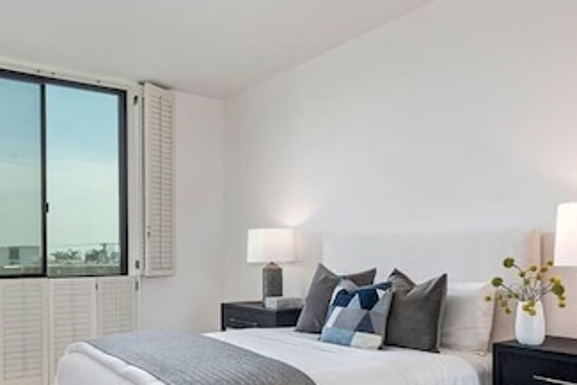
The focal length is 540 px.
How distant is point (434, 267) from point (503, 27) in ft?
4.62

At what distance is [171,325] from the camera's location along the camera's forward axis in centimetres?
507

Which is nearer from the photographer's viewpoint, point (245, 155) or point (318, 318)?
point (318, 318)

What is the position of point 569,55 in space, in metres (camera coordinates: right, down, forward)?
(1.41, -0.67, 3.04)

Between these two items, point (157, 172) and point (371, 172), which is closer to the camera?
point (371, 172)

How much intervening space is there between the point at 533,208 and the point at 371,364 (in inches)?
54.0

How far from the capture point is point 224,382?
1882 mm

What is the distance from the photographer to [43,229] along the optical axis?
448 cm

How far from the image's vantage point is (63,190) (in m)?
4.67

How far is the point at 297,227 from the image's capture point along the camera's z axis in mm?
4637

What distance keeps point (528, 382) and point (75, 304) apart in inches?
138

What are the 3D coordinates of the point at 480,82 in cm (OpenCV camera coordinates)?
(110, -62, 343)

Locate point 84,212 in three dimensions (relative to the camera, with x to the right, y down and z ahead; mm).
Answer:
(-1863, 184, 4775)

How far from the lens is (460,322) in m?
2.96

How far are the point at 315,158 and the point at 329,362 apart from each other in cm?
238

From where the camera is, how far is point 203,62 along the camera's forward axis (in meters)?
4.65

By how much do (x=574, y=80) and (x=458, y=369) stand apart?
159 cm

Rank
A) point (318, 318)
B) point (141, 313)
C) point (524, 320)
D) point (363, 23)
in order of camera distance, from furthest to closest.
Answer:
1. point (141, 313)
2. point (363, 23)
3. point (318, 318)
4. point (524, 320)

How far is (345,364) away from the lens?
2.34 m

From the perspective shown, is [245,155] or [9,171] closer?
[9,171]

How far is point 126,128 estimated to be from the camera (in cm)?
507

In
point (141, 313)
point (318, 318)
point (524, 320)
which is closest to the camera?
point (524, 320)

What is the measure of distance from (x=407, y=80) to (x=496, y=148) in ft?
2.72
